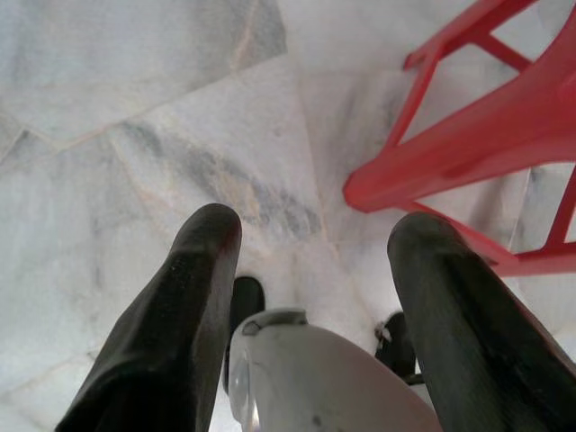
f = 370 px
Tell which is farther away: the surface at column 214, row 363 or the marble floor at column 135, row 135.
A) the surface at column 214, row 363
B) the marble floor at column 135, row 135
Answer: B) the marble floor at column 135, row 135
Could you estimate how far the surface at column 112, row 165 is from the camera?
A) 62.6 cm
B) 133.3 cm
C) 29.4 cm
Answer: A) 62.6 cm
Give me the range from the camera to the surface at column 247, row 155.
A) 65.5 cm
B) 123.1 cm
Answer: A) 65.5 cm
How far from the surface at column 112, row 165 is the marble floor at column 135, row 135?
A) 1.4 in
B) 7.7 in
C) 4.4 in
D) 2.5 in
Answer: D) 2.5 in
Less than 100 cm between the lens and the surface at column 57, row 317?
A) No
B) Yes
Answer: B) Yes
